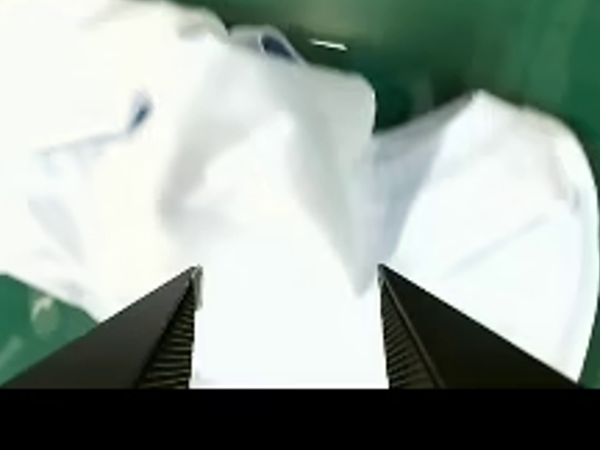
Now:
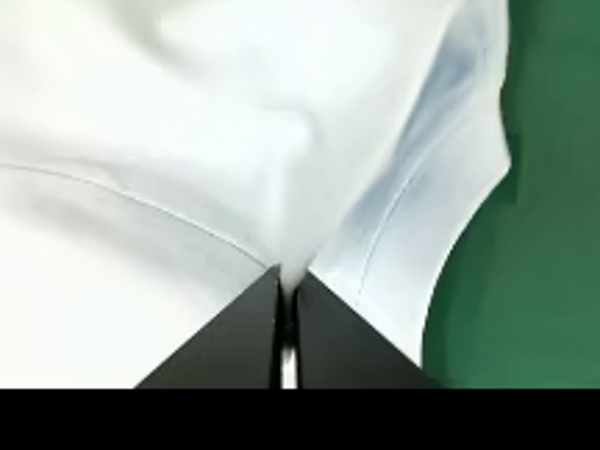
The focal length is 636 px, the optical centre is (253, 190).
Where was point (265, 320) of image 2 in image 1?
on the gripper
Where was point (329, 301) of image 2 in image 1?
on the gripper
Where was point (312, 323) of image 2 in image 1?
on the gripper
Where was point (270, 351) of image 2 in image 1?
on the gripper
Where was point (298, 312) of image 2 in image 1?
on the gripper
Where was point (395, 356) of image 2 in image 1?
on the gripper
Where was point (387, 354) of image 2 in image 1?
on the gripper
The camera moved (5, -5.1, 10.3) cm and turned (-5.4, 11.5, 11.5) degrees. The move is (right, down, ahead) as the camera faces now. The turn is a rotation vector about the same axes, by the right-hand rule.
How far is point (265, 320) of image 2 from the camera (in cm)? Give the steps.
Match in image 1: it moves with the camera, so can't triangulate
Estimated depth ≈ 13.0 cm
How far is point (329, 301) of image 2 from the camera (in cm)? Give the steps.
Match in image 1: it moves with the camera, so can't triangulate
Estimated depth ≈ 14.3 cm
